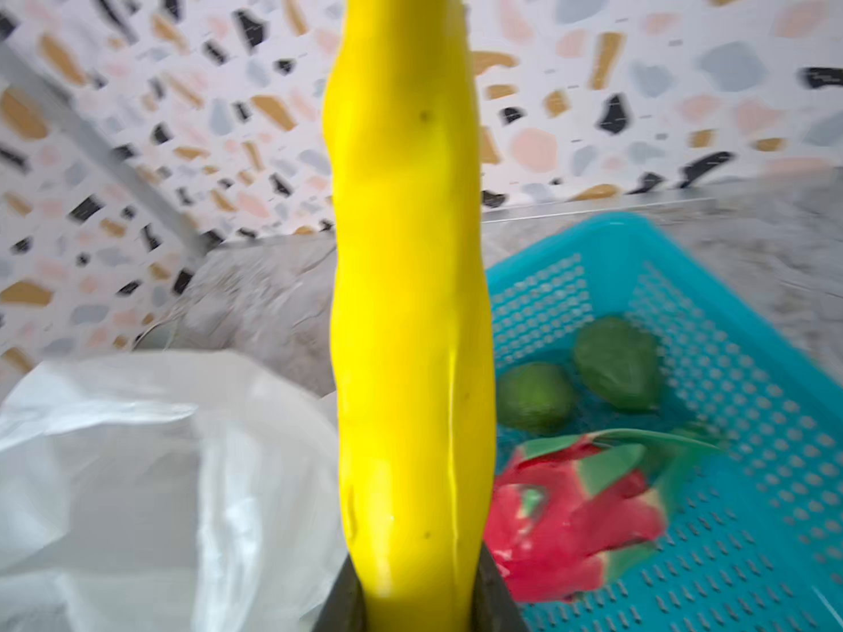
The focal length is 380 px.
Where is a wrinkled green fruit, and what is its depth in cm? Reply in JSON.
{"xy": [615, 358], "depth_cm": 29.8}
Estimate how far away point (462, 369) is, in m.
0.067
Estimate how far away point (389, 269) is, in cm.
6.4
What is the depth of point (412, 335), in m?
0.065
